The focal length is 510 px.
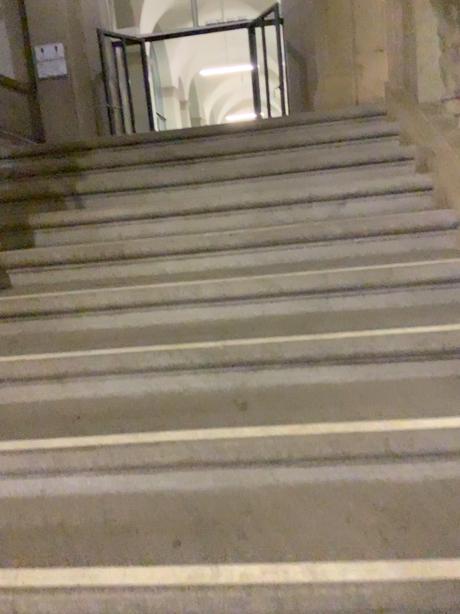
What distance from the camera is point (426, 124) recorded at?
8.28 feet

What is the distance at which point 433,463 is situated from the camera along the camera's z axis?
127 cm

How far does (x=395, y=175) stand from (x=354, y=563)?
1.91 meters

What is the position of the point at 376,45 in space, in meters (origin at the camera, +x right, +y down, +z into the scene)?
(0.88, -1.51, 3.02)

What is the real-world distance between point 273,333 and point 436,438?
604 millimetres

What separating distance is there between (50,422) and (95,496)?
286 millimetres

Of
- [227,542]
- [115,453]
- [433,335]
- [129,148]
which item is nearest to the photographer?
[227,542]

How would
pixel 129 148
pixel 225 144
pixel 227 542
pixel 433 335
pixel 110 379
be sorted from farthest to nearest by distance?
pixel 129 148, pixel 225 144, pixel 110 379, pixel 433 335, pixel 227 542

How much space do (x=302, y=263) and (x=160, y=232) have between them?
678 millimetres

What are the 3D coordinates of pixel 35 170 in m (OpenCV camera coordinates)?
(-1.24, -0.83, 3.26)

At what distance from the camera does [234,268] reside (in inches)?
78.8

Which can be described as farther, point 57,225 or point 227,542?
point 57,225

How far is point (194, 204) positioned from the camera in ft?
8.06

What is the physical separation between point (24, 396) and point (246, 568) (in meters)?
0.96

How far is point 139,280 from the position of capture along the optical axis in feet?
6.63

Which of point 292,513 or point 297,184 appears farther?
point 297,184

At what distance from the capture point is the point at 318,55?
3416 millimetres

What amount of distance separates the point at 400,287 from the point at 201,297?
28.4 inches

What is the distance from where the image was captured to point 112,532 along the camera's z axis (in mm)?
1206

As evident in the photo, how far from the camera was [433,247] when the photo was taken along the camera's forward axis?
199 cm

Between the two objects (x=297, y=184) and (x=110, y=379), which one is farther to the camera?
(x=297, y=184)

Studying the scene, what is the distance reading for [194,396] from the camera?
61.3 inches

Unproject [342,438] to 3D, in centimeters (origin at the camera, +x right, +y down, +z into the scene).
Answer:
(29, 35, 128)
